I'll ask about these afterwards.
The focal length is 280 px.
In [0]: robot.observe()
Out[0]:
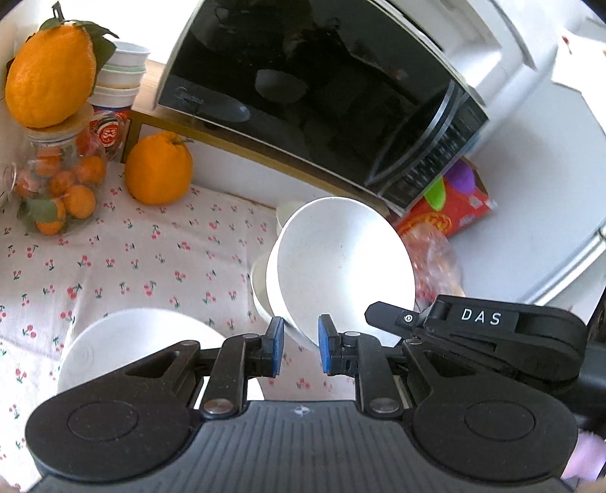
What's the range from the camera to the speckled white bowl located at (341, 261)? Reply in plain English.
I'd estimate 204 mm.
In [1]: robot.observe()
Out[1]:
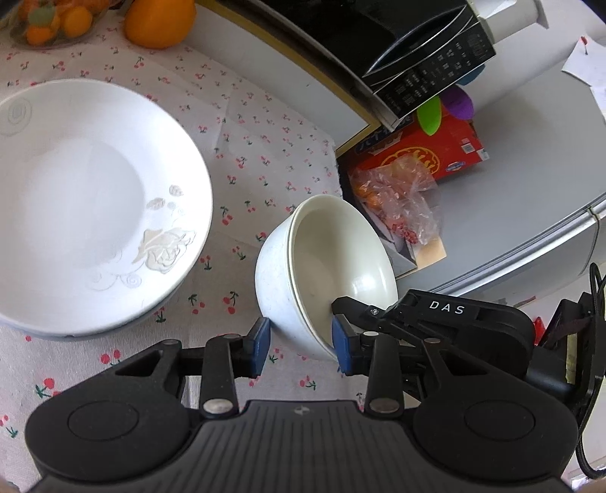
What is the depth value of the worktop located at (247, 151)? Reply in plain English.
About 293 mm.
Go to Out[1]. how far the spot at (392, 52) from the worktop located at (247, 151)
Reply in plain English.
Best guess: 282 mm.
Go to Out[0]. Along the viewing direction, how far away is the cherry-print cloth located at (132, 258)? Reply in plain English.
I'd estimate 282 mm.
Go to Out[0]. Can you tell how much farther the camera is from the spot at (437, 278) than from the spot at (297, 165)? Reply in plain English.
My estimate is 175 mm.
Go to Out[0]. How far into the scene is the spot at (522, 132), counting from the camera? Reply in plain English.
Maybe 599 mm.
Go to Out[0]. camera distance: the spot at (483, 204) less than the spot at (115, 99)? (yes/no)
no
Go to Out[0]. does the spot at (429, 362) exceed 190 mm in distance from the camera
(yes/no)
no
